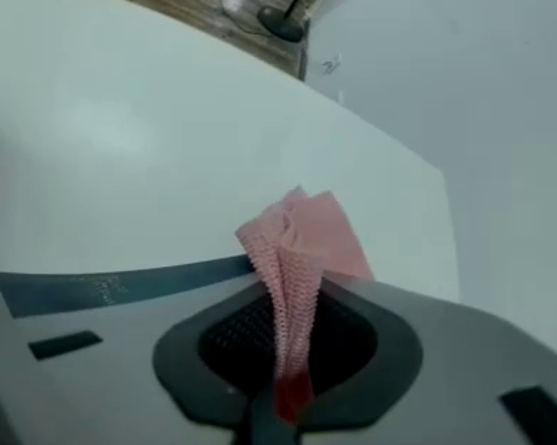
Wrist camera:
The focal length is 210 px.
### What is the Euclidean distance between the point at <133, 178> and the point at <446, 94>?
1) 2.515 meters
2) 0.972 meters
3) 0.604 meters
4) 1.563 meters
3

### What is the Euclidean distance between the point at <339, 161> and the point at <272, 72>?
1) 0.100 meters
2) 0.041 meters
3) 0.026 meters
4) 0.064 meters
1

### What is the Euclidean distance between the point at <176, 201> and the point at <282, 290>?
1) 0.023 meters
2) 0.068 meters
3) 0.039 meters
2

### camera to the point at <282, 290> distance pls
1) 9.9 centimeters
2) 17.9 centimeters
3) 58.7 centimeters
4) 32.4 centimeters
1

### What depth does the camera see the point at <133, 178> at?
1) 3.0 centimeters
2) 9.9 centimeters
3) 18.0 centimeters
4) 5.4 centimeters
2

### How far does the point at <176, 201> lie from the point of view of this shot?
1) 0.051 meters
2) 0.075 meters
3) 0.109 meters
3

